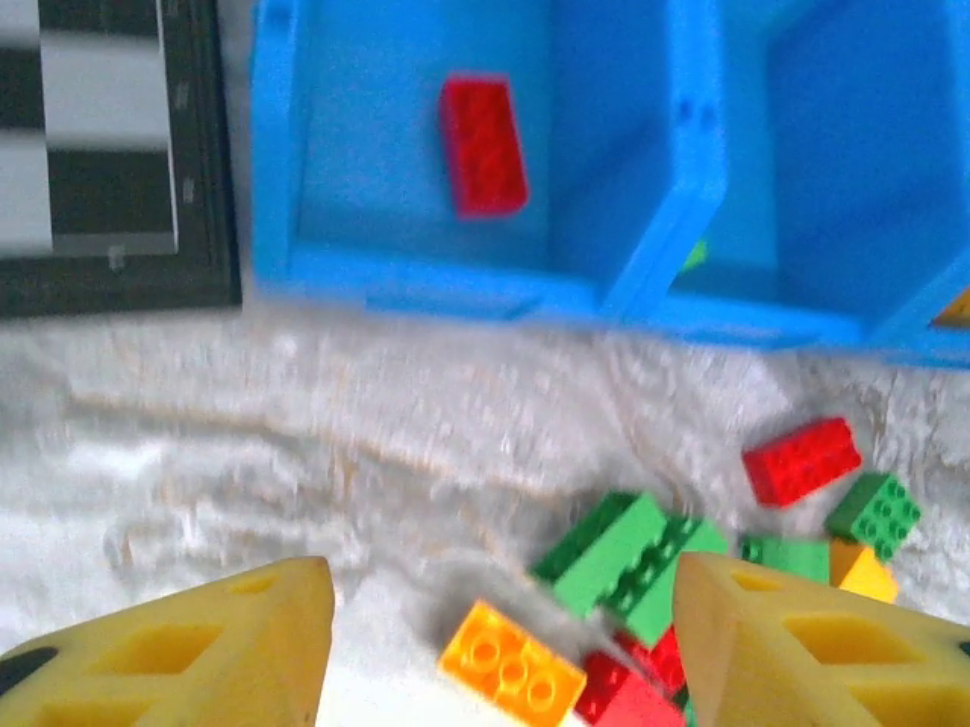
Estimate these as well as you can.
- remaining stroke from the fingertips to the orange brick at (514, 662): 10.9 cm
- the orange brick at (514, 662) side-to-side offset from the fingertips: Right by 0.7 cm
